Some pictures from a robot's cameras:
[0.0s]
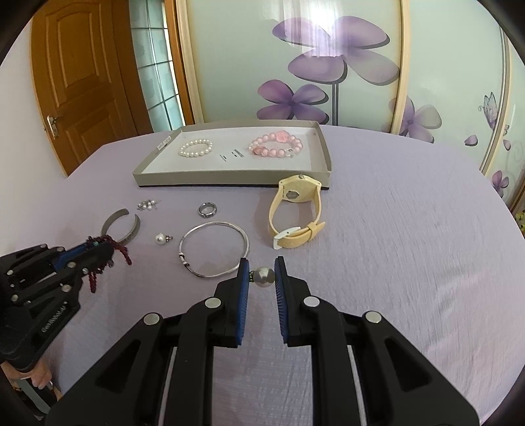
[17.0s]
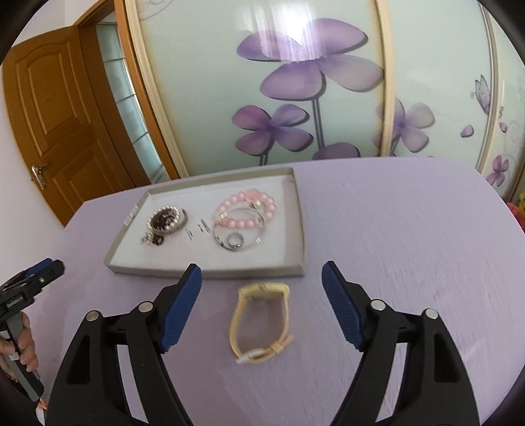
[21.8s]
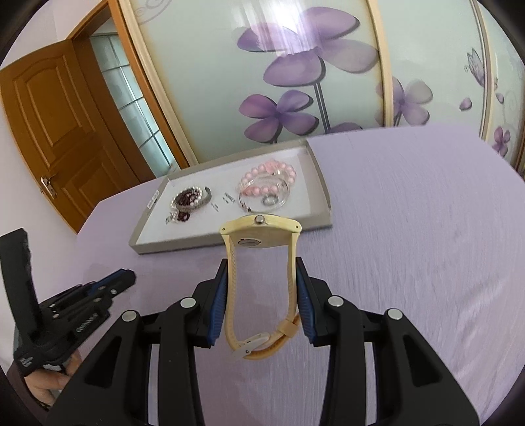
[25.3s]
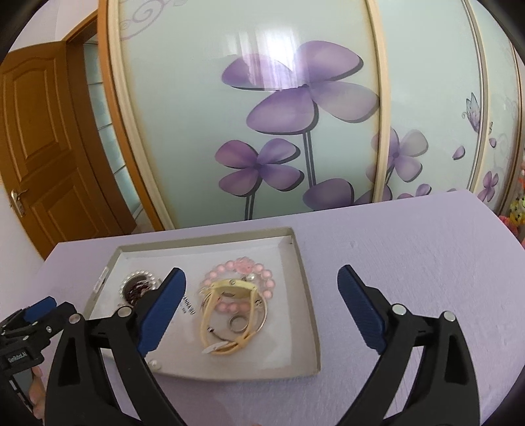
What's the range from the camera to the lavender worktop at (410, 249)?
9.0 in
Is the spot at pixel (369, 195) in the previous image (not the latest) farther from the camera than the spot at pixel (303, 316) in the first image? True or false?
true
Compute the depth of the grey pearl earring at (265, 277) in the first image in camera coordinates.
4.8 in
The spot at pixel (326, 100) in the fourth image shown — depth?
20.3 in
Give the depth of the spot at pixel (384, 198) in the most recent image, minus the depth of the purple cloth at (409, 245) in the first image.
22.5 in
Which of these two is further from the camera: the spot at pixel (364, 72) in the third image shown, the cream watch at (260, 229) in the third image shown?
the spot at pixel (364, 72) in the third image shown
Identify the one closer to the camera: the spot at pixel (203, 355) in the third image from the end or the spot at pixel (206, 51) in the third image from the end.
the spot at pixel (203, 355) in the third image from the end
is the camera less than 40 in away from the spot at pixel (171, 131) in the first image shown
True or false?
true
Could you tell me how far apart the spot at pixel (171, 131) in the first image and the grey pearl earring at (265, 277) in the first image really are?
19.7 in
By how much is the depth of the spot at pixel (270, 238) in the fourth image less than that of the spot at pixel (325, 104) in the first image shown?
15.2 in
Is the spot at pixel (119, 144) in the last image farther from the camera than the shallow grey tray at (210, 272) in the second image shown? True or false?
true
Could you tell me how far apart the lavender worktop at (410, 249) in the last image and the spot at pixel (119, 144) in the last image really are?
31.8 in
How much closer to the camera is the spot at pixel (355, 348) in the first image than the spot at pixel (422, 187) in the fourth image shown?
26.2 in
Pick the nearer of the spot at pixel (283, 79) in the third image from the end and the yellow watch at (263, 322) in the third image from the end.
the yellow watch at (263, 322) in the third image from the end
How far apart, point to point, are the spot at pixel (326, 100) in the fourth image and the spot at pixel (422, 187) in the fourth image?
25.3 in
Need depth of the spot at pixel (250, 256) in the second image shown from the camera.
9.6 in
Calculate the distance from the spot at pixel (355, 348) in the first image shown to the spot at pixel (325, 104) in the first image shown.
31.1 in
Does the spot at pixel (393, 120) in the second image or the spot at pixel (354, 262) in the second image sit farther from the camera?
the spot at pixel (393, 120) in the second image
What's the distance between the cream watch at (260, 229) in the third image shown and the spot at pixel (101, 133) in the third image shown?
70.9 in
